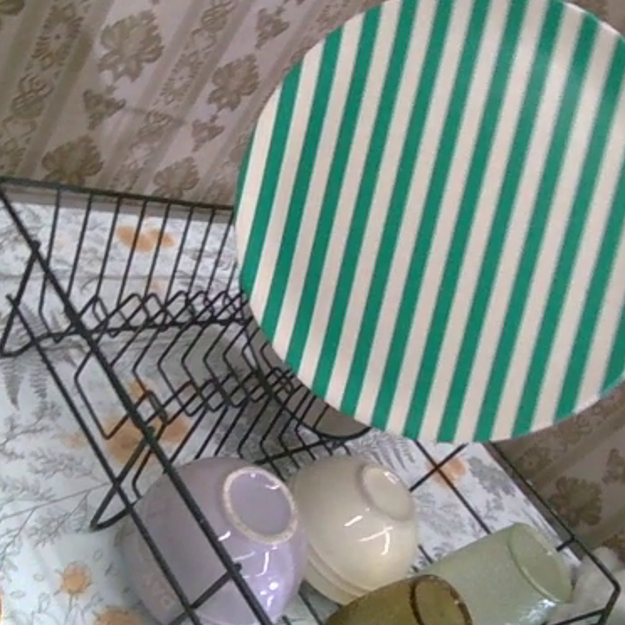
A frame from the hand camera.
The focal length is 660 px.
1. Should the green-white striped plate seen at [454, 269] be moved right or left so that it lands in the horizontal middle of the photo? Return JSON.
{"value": "left"}
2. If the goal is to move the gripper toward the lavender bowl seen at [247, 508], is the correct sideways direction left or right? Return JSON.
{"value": "left"}
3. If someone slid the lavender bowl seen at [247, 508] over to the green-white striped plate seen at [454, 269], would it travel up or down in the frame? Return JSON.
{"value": "up"}
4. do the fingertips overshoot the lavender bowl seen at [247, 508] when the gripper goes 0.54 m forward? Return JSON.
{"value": true}
